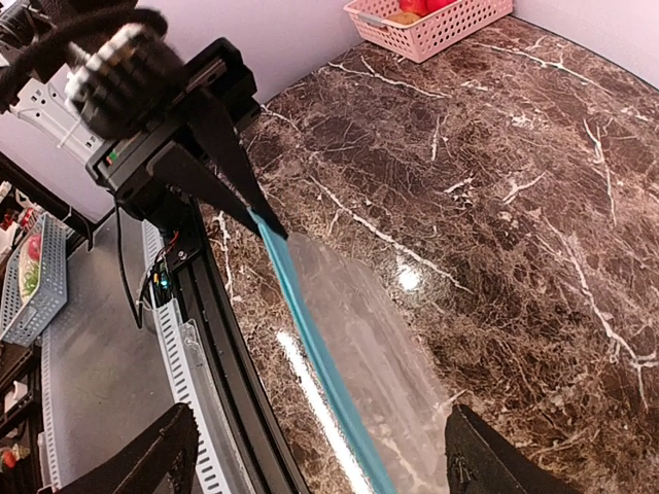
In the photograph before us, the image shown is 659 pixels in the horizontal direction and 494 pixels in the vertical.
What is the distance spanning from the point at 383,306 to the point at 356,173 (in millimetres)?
193

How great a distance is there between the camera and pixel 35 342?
1.993 ft

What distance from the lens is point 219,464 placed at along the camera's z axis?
0.34 meters

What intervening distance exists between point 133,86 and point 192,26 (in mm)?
605

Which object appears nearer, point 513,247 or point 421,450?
point 421,450

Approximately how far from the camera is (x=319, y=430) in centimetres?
32.2

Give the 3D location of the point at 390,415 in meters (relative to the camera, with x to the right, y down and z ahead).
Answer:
(0.067, 0.158, 0.304)

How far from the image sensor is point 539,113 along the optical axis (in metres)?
0.40

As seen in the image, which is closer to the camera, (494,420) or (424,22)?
(494,420)

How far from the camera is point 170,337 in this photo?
45.5 centimetres

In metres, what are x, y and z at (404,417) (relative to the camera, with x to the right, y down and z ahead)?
(0.079, 0.159, 0.299)

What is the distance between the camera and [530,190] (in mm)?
354

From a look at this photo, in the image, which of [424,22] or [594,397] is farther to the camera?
[424,22]

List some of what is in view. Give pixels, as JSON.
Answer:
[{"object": "zipper", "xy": [314, 346]}]

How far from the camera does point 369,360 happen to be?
34.0cm

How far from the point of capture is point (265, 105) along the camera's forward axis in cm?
65.1

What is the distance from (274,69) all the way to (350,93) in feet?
0.69

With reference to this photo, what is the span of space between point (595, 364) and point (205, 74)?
379mm
